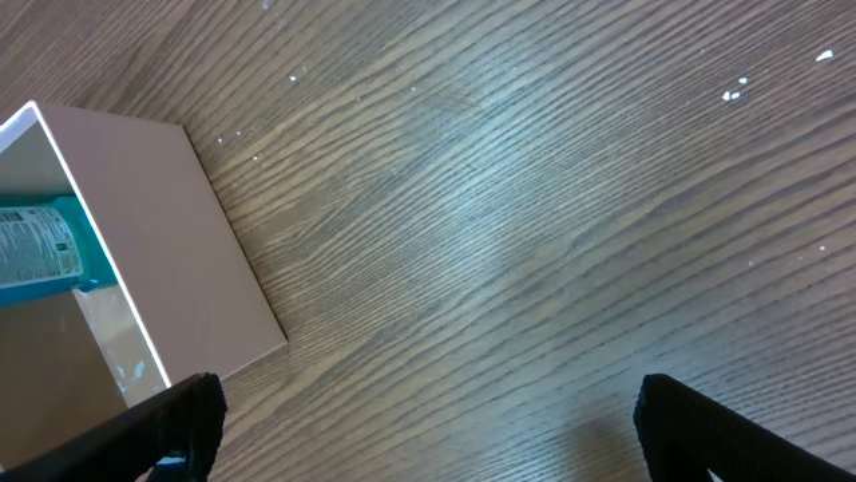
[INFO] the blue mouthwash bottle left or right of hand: left
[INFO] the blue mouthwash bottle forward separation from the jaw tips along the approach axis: 19.6 cm
